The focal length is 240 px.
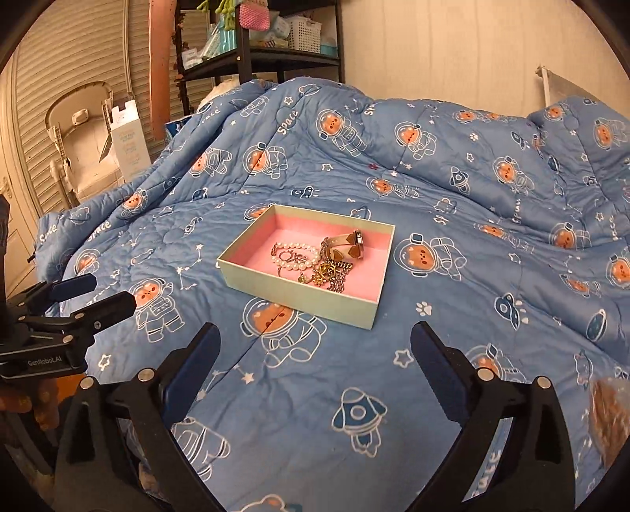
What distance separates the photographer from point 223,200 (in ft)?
1.673

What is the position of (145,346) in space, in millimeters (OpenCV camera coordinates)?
(-202, 111, 223)

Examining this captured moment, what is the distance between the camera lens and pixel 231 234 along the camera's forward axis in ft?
1.315

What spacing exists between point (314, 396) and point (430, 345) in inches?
5.74

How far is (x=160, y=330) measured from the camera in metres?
0.244

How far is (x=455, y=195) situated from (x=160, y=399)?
0.572m

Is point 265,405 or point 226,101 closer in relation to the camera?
point 265,405

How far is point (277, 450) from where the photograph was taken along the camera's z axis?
15.1cm

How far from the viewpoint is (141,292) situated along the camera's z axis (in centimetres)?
29.4

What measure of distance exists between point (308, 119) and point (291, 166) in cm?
12.4

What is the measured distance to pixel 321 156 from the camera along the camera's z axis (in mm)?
543

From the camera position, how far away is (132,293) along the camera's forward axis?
0.953 feet

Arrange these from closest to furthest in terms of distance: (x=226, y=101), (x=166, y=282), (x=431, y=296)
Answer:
(x=431, y=296)
(x=166, y=282)
(x=226, y=101)

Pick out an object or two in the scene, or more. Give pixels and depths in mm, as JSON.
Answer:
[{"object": "box", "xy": [299, 294], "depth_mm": 258}]

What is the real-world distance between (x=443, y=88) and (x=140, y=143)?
1391 mm

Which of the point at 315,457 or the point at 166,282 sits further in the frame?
the point at 166,282

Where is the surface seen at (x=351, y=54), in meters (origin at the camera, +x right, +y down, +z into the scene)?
(0.217, -1.176, 1.056)

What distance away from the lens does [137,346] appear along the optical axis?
0.222 m
